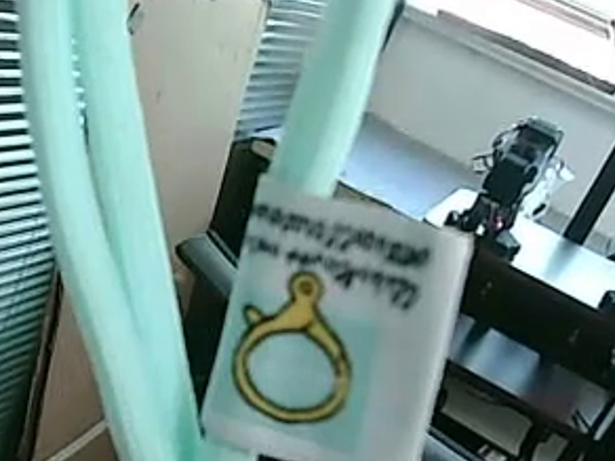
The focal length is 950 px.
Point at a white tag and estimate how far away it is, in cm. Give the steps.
Position in the image: (344, 302)
Endpoints: (229, 310), (441, 363)
Size in the image = sqrt((441 - 229)**2 + (363 - 310)**2) = 219 px
True size ~ 2.6 cm
Depth = focal length * true size / size in the image = 950 * 2.6 / 219 = 11.3 cm
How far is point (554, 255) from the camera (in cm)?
150.2
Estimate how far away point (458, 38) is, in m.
2.174
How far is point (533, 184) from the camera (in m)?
1.274
